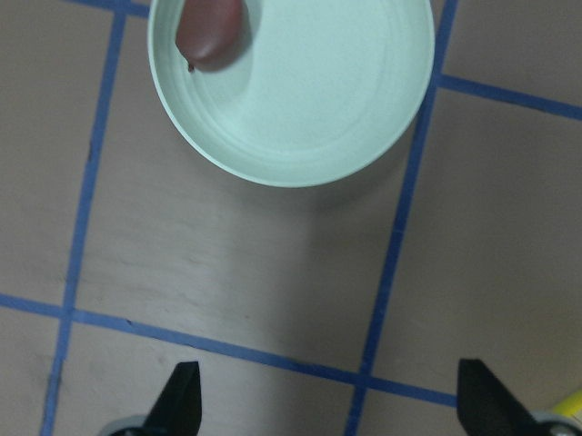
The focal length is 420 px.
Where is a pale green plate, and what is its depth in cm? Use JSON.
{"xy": [326, 85], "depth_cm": 31.5}
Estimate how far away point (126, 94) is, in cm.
32.2
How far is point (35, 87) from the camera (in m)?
0.323
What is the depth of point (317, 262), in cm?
32.8
